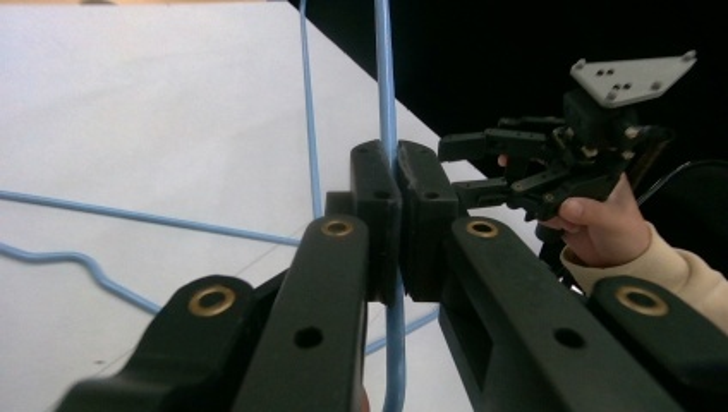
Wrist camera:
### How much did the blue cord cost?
Can't tell from the photo.

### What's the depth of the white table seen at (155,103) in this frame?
30.8 centimeters

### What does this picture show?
Black gripper fingers hold a light-blue cord over a white surface, while a person's hand holds another black gripper on the right.

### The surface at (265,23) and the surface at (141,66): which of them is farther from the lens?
the surface at (265,23)

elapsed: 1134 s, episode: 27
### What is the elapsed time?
1134 s

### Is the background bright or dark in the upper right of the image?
It is very dark, almost black.

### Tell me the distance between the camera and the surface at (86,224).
22.5 centimeters

